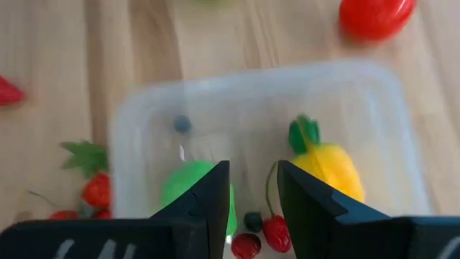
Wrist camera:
(1) If I tell you to grab whichever is farther right in the image, which do you take, the dark berry @ (182,124) or the yellow fruit @ (327,165)?
1. the dark berry
2. the yellow fruit
Solution: 2. the yellow fruit
(2) Where would you grab the yellow fruit @ (327,165), its left or right side, to pull it out toward the nearest side edge of the image?
1. left
2. right
Solution: 2. right
